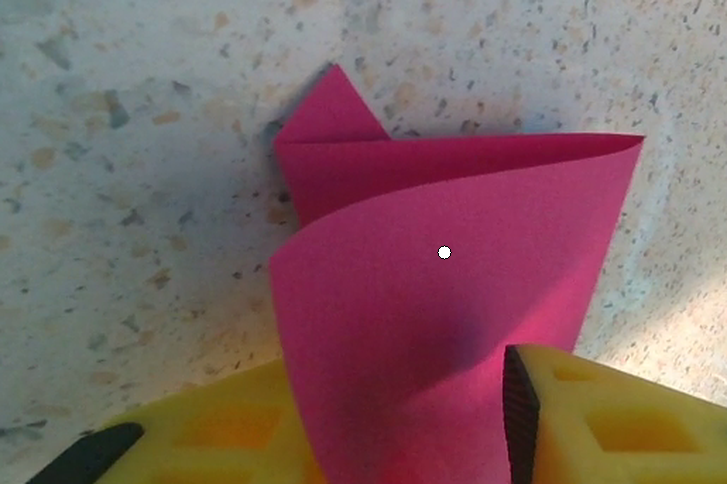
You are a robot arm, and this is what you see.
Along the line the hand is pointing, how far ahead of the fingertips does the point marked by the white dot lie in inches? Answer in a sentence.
Moving straight along its axis, the tool tip reaches the level of the point marked by the white dot after 0.2 inches.

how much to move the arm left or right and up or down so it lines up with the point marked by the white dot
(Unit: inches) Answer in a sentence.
The planar move that aligns the end effector with the point marked by the white dot is 0.0 inches right and 0.8 inches up.

